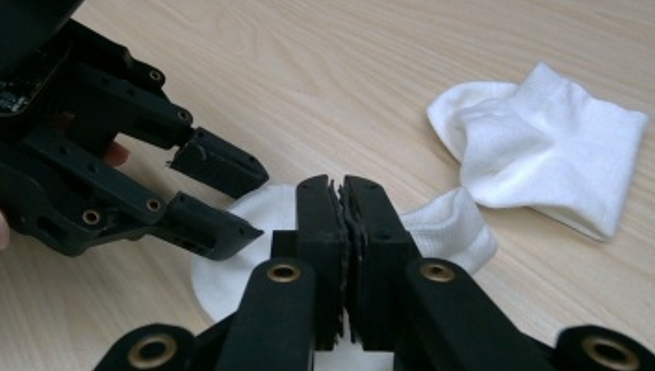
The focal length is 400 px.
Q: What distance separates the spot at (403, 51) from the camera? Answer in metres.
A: 0.269 metres, roughly.
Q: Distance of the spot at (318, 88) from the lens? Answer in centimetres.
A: The camera is 25.0 centimetres from the spot at (318, 88).
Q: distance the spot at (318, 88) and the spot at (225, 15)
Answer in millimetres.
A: About 111 millimetres.
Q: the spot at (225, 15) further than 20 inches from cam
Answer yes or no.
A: No.
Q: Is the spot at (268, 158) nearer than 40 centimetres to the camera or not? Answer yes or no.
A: Yes.
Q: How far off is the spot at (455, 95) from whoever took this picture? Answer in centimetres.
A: Close to 22.6 centimetres.
